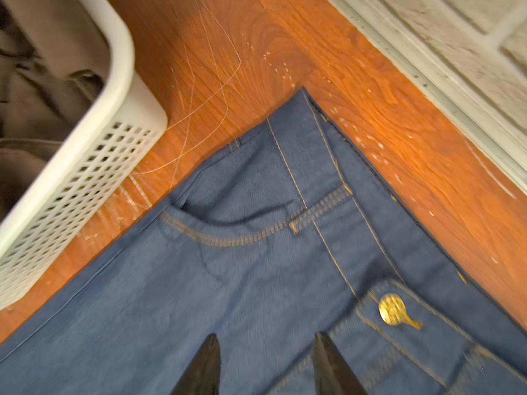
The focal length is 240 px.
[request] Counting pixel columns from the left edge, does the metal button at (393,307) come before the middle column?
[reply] No
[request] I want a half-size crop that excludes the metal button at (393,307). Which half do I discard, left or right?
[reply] Right
